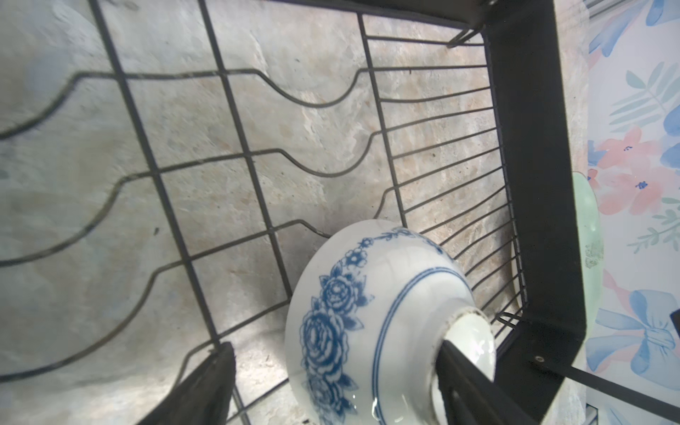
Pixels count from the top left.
Operator: How far does the arm still need to advance before the fingertips are even with the dish rack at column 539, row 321?
A) 199 mm B) 115 mm C) 67 mm
Robot: B
Operator: What's the planar correction from the current tool axis to the blue-and-white patterned bowl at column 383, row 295?
A) right by 20 mm; up by 21 mm B) right by 20 mm; down by 21 mm
Robot: A
Operator: Give me the side offset to the dish rack, measured from the fingertips.
A) left by 220 mm B) right by 220 mm
Robot: B
Operator: How far in front of the tool tip does the blue-and-white patterned bowl sit along the approach axis, ignoring sideways offset?
Robot: 8 mm
